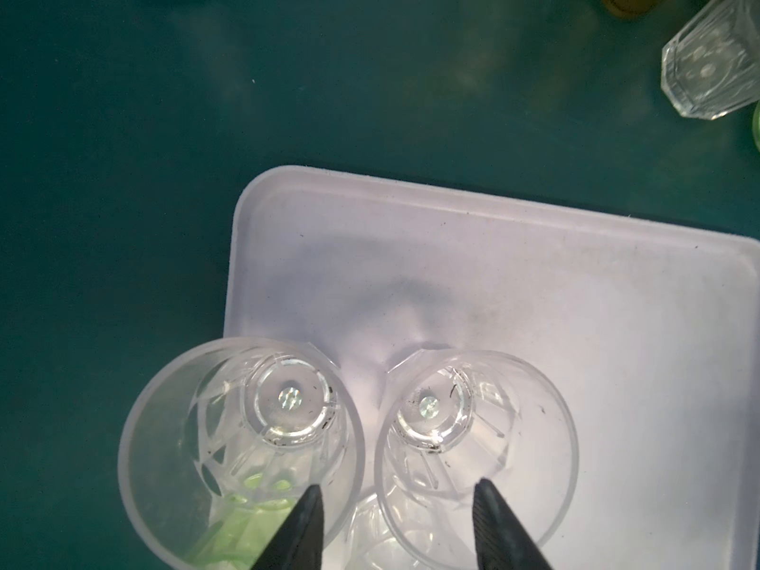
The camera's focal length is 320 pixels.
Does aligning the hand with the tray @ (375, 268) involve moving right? No.
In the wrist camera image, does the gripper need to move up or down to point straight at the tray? up
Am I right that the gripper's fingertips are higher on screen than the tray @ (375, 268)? No.
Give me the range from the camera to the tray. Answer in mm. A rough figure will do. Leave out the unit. 203
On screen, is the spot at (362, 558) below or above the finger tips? Below.
